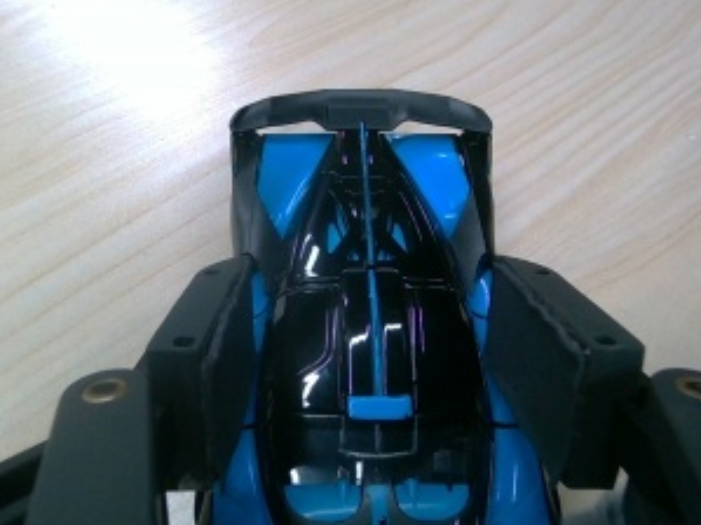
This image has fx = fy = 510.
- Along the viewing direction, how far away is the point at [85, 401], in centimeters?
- 6.2 cm
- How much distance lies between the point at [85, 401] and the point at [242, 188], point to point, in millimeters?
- 63 mm
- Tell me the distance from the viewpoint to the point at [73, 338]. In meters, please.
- 0.132 m
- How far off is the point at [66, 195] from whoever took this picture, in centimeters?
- 15.8 cm
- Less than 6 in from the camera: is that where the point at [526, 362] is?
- yes
